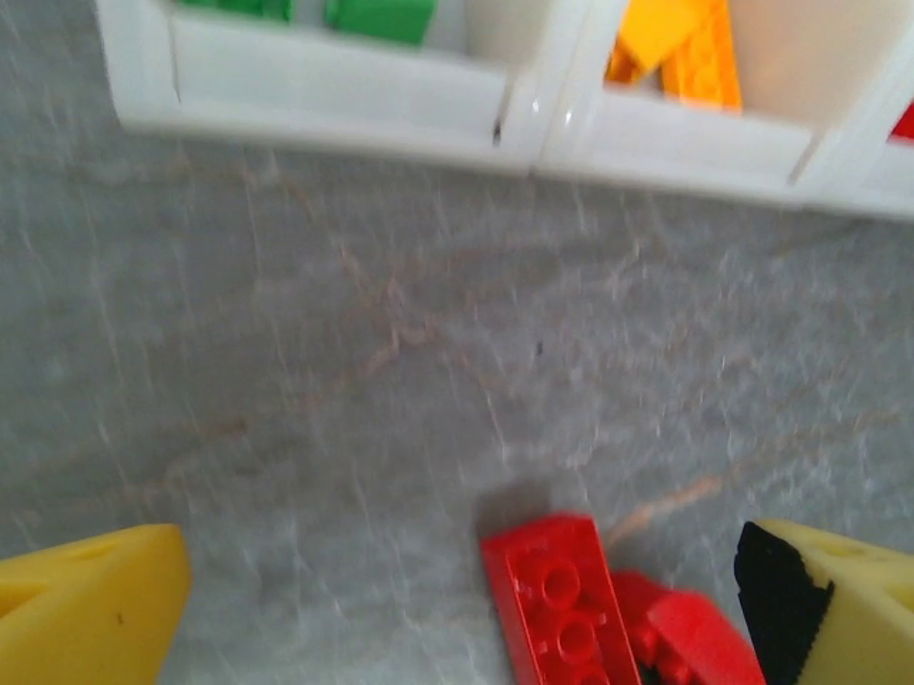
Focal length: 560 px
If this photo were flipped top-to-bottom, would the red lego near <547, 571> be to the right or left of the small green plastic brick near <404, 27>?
right
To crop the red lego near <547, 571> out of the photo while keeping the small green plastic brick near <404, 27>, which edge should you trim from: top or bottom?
bottom
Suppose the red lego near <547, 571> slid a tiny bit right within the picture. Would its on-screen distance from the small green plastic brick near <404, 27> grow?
yes
